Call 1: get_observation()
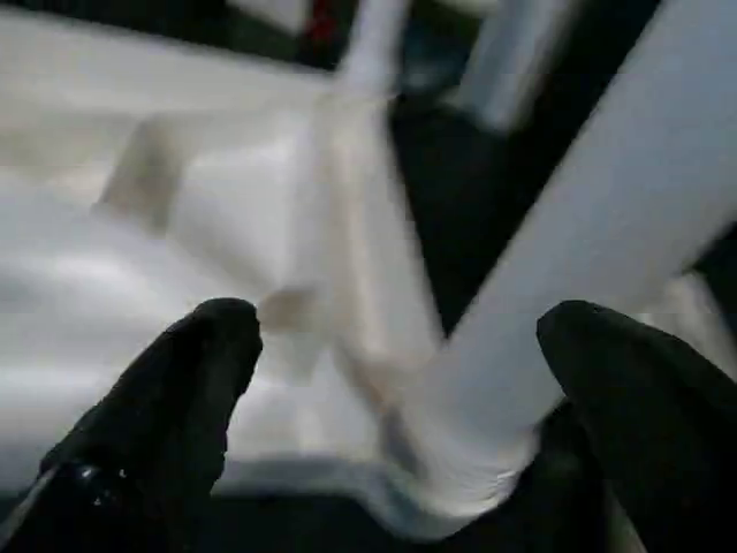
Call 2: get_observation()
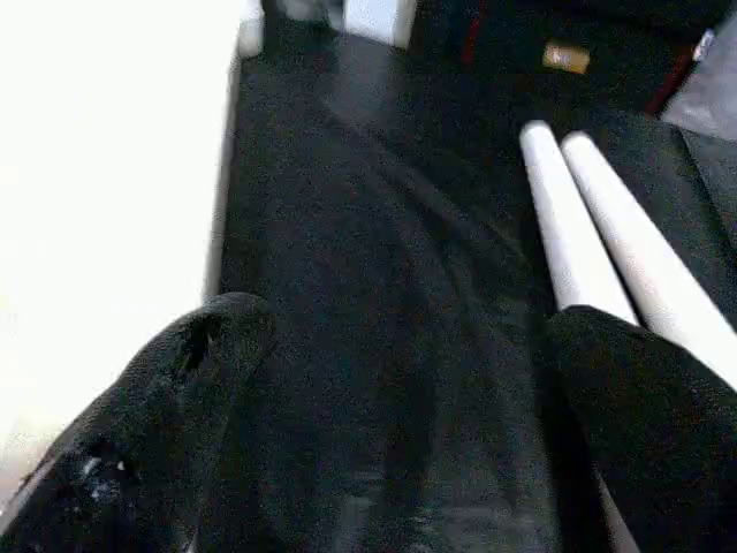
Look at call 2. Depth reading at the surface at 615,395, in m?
0.082 meters

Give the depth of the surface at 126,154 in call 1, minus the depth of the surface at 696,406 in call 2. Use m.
0.206 meters

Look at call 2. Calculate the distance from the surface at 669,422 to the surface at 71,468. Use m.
0.084 meters

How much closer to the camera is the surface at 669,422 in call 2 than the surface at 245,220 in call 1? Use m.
0.189 meters

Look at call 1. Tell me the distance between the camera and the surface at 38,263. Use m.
0.199 meters

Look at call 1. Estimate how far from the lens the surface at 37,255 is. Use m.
0.201 meters

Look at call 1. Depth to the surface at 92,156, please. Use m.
0.267 meters

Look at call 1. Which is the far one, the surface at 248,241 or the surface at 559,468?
the surface at 248,241

